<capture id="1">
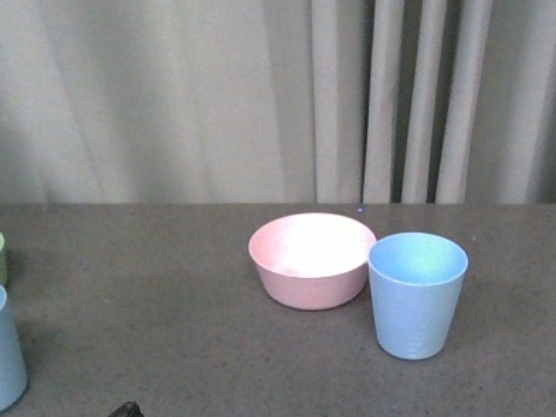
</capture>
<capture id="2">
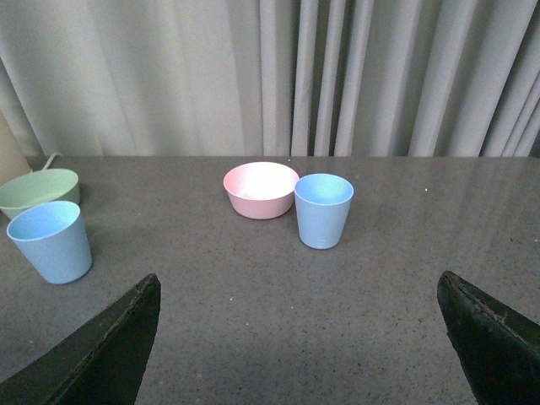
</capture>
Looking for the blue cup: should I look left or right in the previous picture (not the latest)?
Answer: right
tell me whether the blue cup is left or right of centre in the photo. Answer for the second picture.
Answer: left
